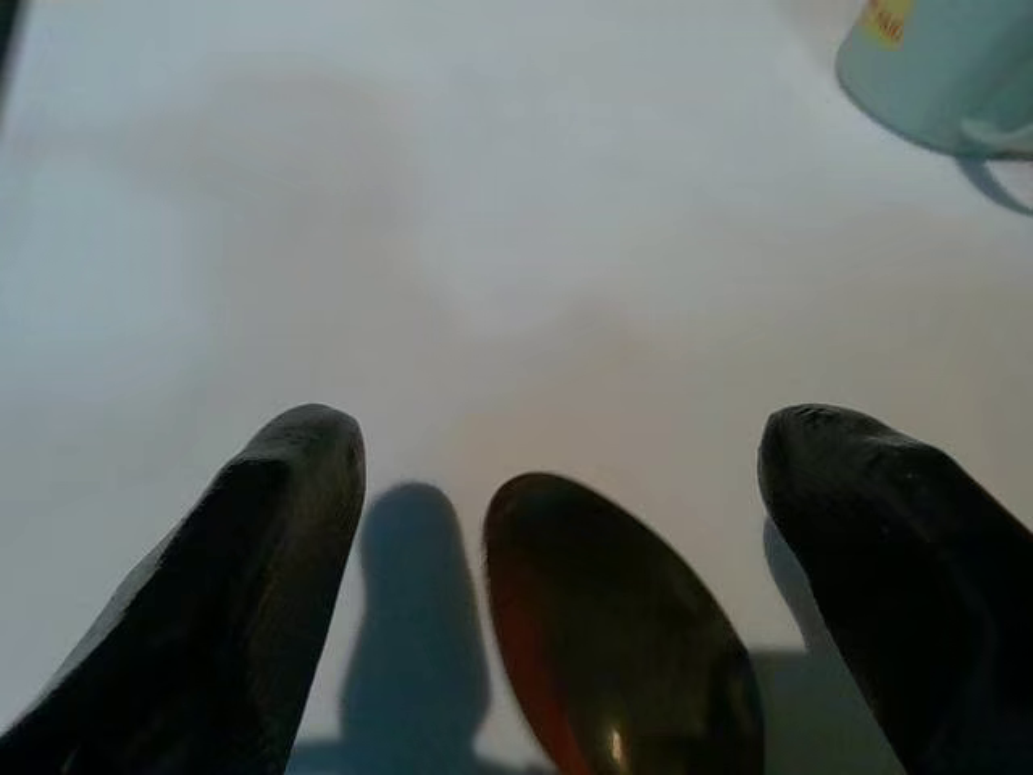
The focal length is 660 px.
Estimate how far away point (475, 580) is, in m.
0.120
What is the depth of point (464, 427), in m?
0.138
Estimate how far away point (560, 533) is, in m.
0.114
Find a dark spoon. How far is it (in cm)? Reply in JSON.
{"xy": [622, 638], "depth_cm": 10.3}
